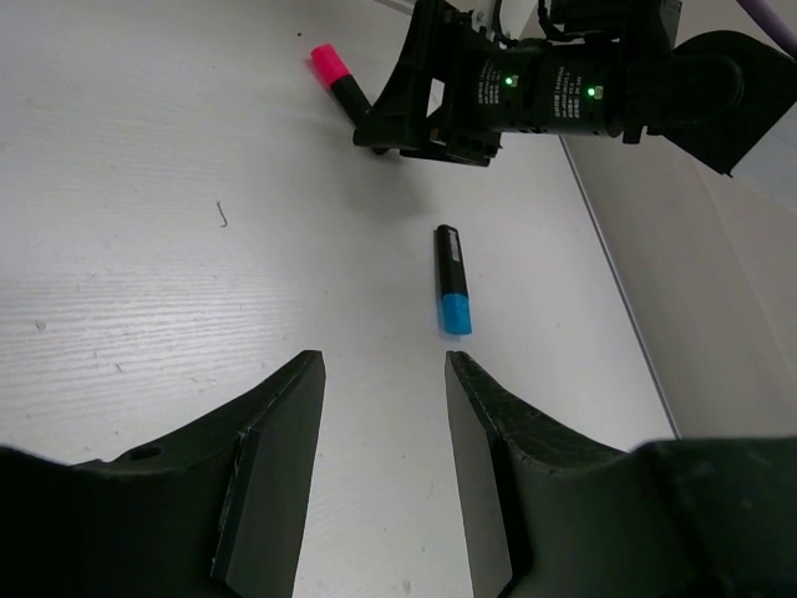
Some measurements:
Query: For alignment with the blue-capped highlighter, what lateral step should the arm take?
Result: Right 5.3 centimeters.
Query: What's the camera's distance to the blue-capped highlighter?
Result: 42.4 centimeters.
